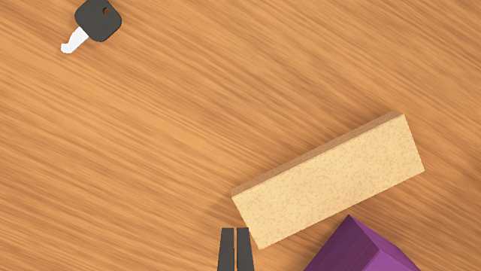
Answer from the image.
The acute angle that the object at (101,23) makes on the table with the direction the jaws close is 39°.
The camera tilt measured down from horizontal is 77°.
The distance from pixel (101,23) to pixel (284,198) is 6.1 inches.
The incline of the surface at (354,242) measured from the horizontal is 90°.
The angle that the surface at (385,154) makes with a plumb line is 90°.
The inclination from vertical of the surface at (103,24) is 90°.
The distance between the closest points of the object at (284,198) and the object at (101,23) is 4.9 inches.
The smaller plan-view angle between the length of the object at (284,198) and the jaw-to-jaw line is 26°.
